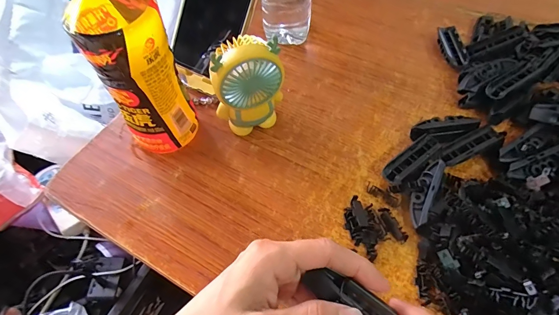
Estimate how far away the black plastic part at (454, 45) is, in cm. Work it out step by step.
Opposite edges: (440, 27), (460, 68)
Physical span: about 5.9 cm
Span in pixels = sqrt((460 - 440)^2 + (68 - 27)^2) = 46 px
Focal length: about 330 px
Distance from the camera = focal length * physical span / span in pixels = 330 * 5.9 / 46 = 42.3 cm
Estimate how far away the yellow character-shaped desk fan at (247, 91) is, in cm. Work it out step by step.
Opposite edges: (245, 34), (245, 135)
Physical span: about 10.1 cm
Span in pixels = 135 - 34 = 101 px
Distance from the camera = focal length * physical span / span in pixels = 330 * 10.1 / 101 = 33.0 cm
